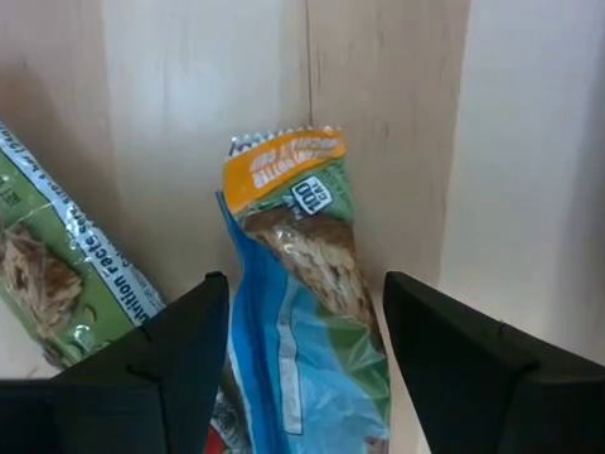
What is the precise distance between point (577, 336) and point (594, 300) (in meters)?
0.01

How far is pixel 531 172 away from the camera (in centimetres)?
10.8

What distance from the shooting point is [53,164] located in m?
0.10

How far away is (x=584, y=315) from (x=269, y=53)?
0.11 m

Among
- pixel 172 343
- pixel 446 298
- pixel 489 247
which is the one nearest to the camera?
pixel 172 343

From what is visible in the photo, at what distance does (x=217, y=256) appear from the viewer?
0.369 ft

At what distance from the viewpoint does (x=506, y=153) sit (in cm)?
10.7

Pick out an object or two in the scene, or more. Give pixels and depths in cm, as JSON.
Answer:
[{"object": "blue bar", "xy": [304, 290], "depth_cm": 9.2}, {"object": "green bar", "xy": [19, 257], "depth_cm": 9.4}]

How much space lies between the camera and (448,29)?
0.10 metres

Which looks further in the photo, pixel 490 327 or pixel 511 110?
pixel 511 110

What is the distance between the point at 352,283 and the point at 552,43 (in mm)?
74

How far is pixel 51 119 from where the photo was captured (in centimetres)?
10.3

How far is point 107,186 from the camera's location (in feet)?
0.35

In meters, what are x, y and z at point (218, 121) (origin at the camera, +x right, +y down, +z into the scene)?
(-0.022, -0.027, 0.104)

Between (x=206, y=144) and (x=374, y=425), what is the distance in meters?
0.08

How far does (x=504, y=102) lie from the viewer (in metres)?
0.10

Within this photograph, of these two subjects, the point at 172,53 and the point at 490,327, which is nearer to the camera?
the point at 490,327

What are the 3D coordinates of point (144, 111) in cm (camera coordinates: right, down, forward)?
(-4.1, -3.0, 10.3)
